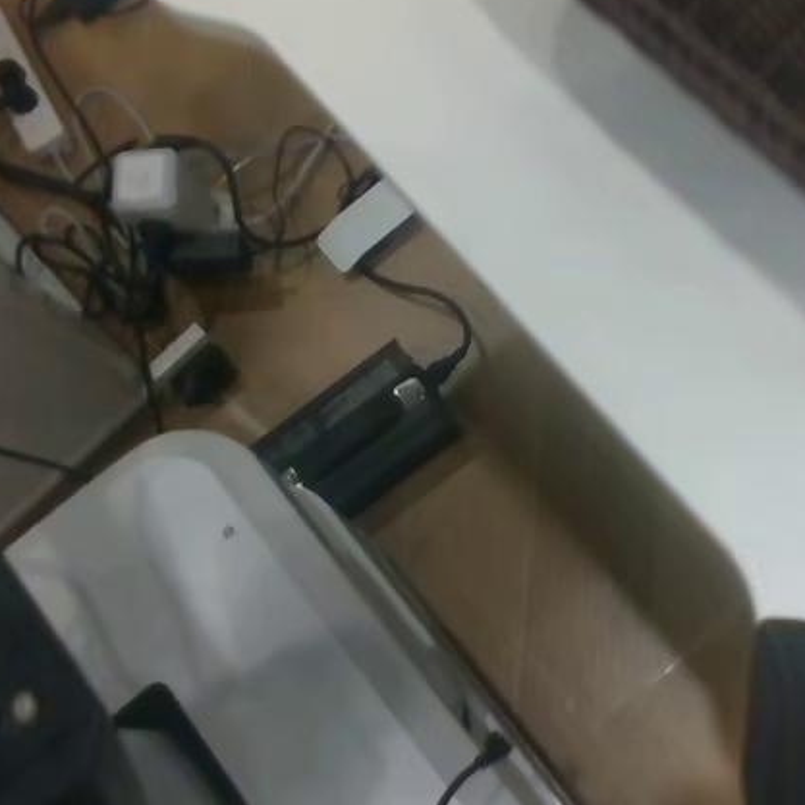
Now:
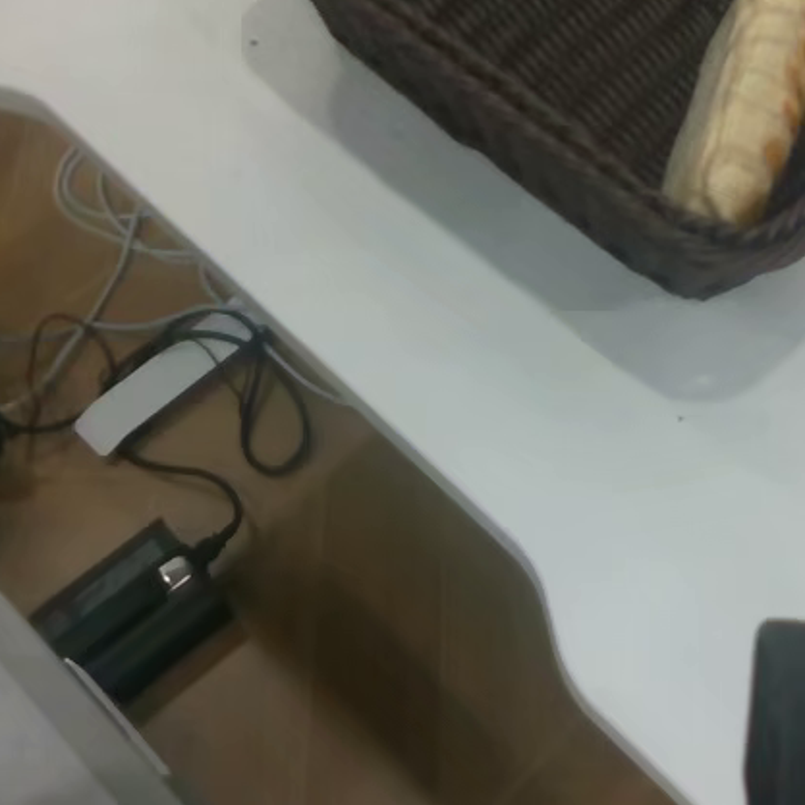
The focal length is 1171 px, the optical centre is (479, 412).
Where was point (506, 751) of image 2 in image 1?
[723, 584]
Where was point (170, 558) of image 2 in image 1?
[405, 379]
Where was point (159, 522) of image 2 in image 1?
[394, 343]
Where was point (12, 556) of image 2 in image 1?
[264, 365]
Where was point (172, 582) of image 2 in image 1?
[407, 401]
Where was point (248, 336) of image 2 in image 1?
hidden
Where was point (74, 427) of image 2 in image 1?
[316, 242]
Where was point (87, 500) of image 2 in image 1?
[329, 314]
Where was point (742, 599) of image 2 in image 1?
out of view
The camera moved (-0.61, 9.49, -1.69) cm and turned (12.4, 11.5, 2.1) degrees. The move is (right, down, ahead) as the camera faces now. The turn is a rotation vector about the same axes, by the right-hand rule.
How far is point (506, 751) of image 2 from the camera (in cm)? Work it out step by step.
Match in image 1: (723, 584)
Lens distortion: small
Corrected for the turn = (723, 584) rotated by (-12.4, -11.5, -2.1) degrees = (502, 844)
Disparity in y = 844 − 751 = 93 px
Pixels from centre = 844 − 412 = 432 px
Depth = (focal length × move down − pixels from centre × move ahead) / disparity = (1171 × 9.49 − 432 × (-1.69)) / 93 = (11112.79 − (-730.08)) / 93 = 11842.87 / 93 = 127.3 cm
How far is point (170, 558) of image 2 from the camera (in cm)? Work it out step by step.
Match in image 1: (405, 379)
Lens distortion: small
Corrected for the turn = (405, 379) rotated by (-12.4, -11.5, -2.1) degrees = (162, 647)
Disparity in y = 647 − 558 = 89 px
Pixels from centre = 647 − 412 = 235 px
Depth = (focal length × move down − pixels from centre × move ahead) / disparity = (1171 × 9.49 − 235 × (-1.69)) / 89 = (11112.79 − (-397.15)) / 89 = 11509.94 / 89 = 129.3 cm
